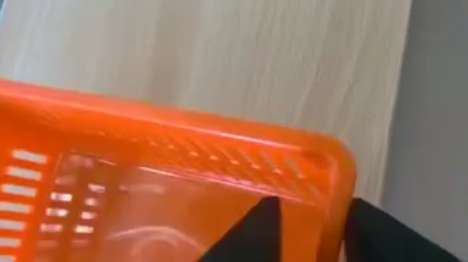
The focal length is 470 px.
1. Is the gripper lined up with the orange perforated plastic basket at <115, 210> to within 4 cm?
No
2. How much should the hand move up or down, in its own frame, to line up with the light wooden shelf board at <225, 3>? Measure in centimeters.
Up: 4.0 cm
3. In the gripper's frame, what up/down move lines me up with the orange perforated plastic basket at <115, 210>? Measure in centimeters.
Down: 3.7 cm
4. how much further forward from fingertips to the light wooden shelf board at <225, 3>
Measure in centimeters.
11.2 cm
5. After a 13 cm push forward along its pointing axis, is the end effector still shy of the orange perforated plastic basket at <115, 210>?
No
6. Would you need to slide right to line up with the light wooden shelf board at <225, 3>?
No
